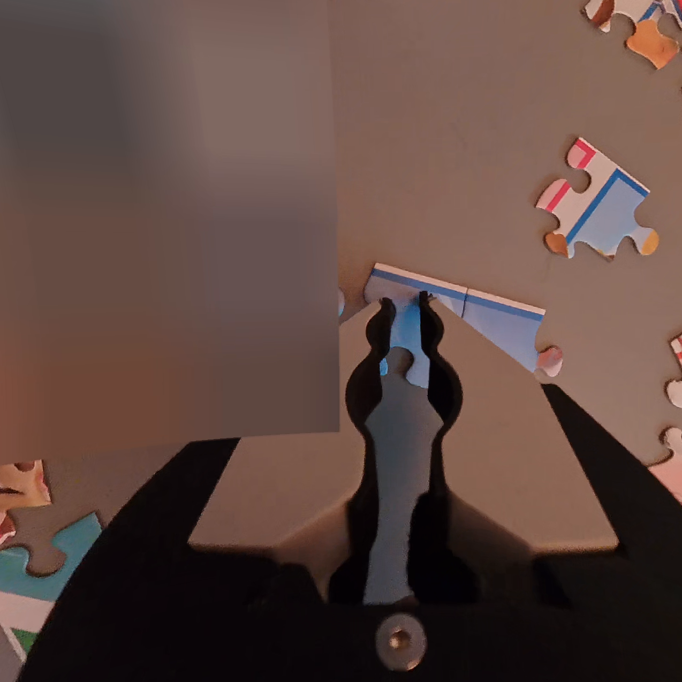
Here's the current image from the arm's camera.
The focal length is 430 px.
The spot at (58,571) — depth? Answer in a sentence.
Answer:
In camera coordinates, the spot at (58,571) has a depth of 15.4 centimetres.
Tell me: the spot at (468,339) or the spot at (442,267), which is nearer the camera? Answer in a sentence.
Answer:
Between the spot at (468,339) and the spot at (442,267), the lens is nearest to the spot at (468,339).
What's the distance to the spot at (631,567) from the camera position? Answer in a sentence.
Answer:
Relative to the camera, the spot at (631,567) sits at a depth of 5.5 centimetres.
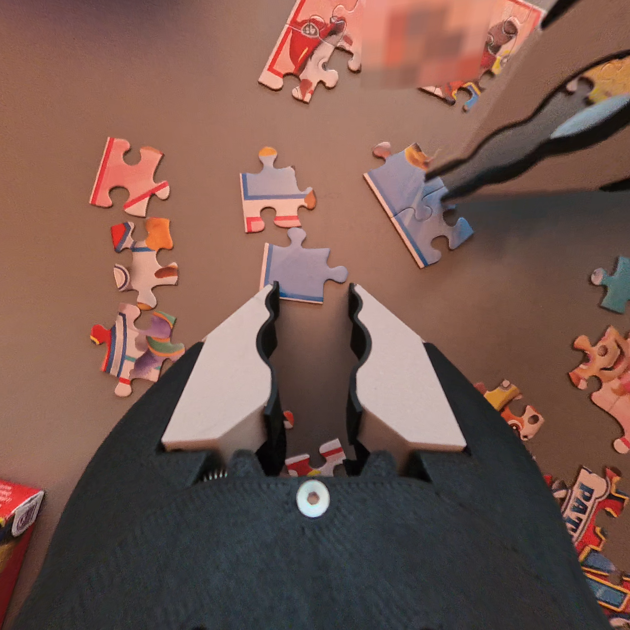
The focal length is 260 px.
The spot at (162,154) — depth? Answer in a sentence.
Answer:
In camera coordinates, the spot at (162,154) has a depth of 15.6 centimetres.
What's the distance to the spot at (65,127) from the camera position? Answer in a sentence.
Answer:
Relative to the camera, the spot at (65,127) sits at a depth of 15.5 centimetres.
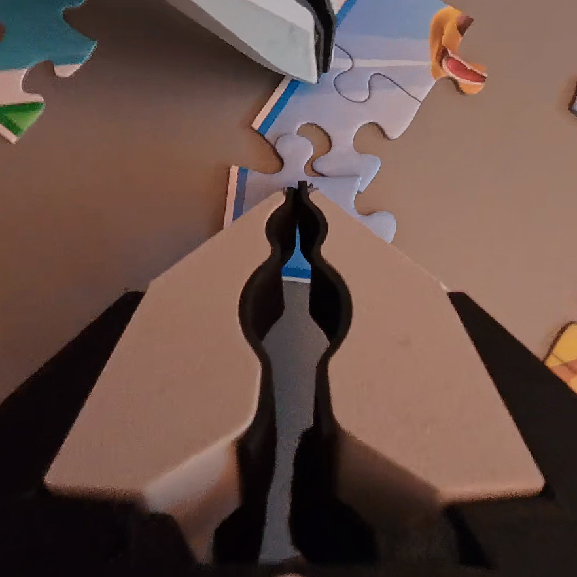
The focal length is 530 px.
The spot at (286,450) — depth? Answer in a sentence.
Answer:
In camera coordinates, the spot at (286,450) has a depth of 15.6 centimetres.
What's the distance to the spot at (351,456) from the camera position? Answer in a sentence.
Answer:
Relative to the camera, the spot at (351,456) sits at a depth of 7.2 centimetres.
